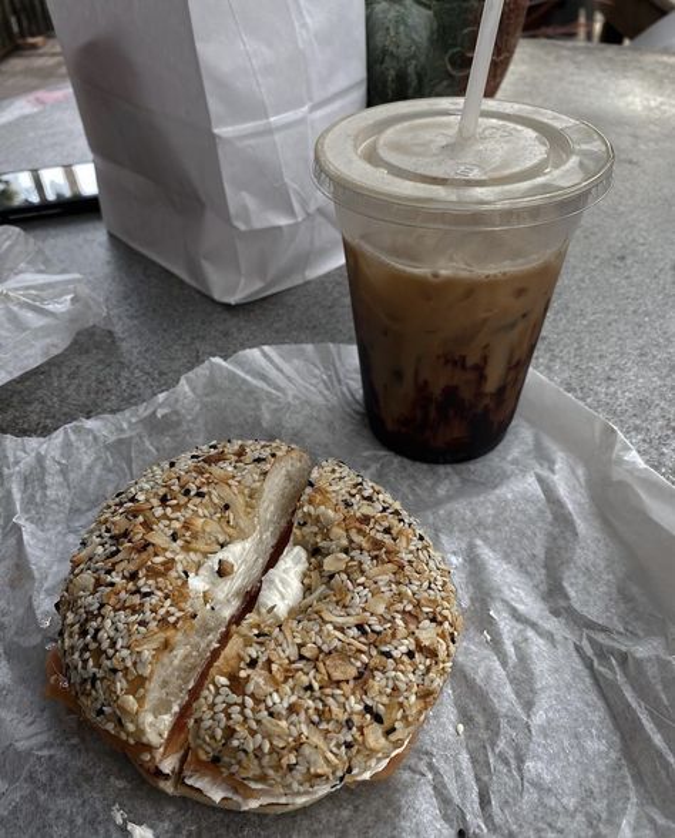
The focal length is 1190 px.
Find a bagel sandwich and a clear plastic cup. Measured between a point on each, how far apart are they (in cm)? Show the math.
Bagel sandwich: pixel (255, 626), depth ≈ 33.6 cm
Clear plastic cup: pixel (454, 258), depth ≈ 37.1 cm
Gap across the image ≈ 12.4 cm
Depth gap = 37.1 - 33.6 = 3.5 cm
Total distance = sqrt(gap across the image^2 + depth gap^2) = sqrt(12.4^2 + 3.5^2) = 12.9 cm
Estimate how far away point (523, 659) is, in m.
0.365
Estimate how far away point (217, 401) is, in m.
0.446
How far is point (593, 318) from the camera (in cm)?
49.6
